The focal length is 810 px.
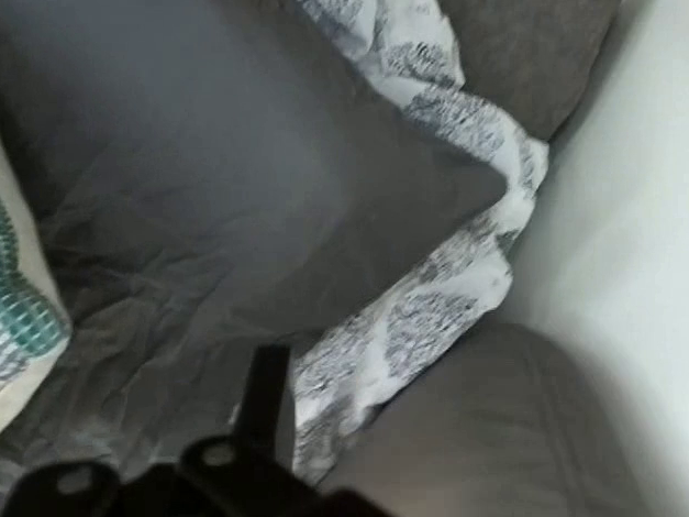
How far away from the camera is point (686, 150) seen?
64.9cm

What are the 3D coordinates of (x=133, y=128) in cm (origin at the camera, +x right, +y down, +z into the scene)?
(-13.9, -8.6, 53.8)

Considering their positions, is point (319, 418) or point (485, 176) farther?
point (319, 418)

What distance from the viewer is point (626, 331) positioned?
2.125 feet

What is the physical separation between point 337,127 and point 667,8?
369mm

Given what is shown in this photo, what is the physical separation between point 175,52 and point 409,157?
6.52 inches

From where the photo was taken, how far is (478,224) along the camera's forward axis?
628 mm

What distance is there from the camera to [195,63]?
521 millimetres

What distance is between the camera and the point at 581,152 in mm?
747

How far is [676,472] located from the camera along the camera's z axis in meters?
0.576

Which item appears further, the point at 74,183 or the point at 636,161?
the point at 636,161

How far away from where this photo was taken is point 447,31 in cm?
65.3

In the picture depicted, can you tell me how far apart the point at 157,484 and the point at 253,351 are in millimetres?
493

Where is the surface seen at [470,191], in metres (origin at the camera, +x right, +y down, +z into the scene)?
(0.090, -0.047, 0.572)

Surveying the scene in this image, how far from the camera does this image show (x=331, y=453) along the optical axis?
0.704m

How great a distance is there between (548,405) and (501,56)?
1.033ft

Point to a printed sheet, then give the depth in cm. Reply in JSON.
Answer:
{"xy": [422, 300], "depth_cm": 63.9}
